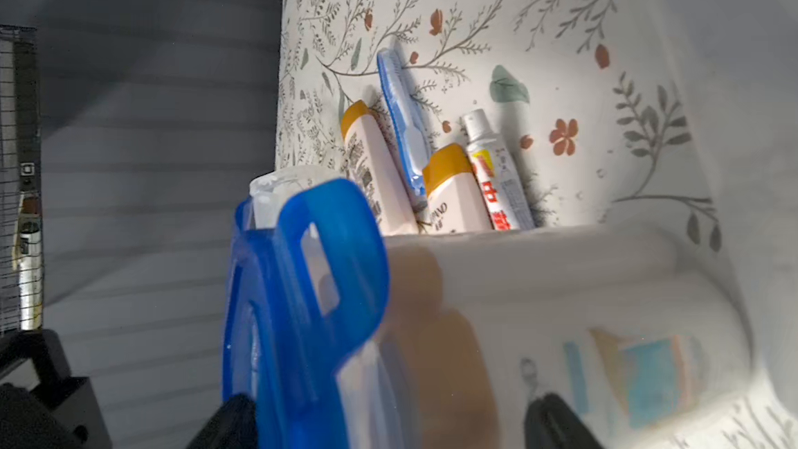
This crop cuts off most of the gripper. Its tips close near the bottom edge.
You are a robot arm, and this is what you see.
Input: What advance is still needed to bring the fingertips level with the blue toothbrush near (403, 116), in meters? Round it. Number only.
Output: 0.23
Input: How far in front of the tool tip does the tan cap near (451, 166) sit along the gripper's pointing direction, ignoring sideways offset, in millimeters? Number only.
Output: 163
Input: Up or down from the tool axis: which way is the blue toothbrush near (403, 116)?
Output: down
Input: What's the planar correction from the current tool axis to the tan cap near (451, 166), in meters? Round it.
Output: right by 0.03 / down by 0.03
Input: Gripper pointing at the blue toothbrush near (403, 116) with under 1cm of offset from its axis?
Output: no
